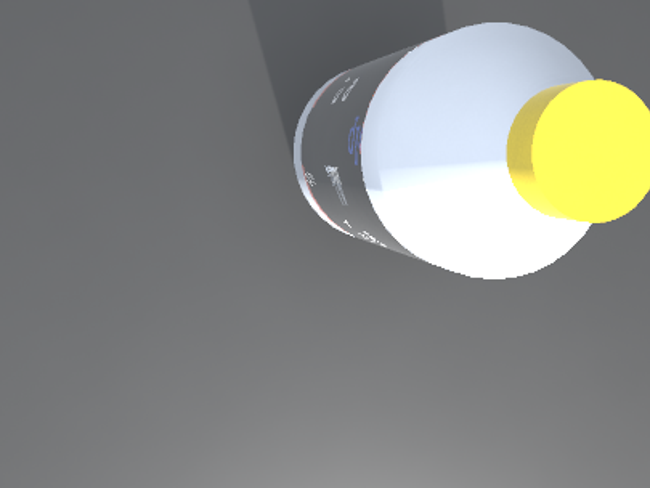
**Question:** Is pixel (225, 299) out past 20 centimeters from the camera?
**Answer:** yes

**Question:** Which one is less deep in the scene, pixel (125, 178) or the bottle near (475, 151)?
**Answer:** the bottle near (475, 151)

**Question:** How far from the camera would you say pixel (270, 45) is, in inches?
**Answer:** 13.2 inches

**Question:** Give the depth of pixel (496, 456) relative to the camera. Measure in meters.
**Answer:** 0.372 meters

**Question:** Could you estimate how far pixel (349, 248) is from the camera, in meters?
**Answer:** 0.350 meters

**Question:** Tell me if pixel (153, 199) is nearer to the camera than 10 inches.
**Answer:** no

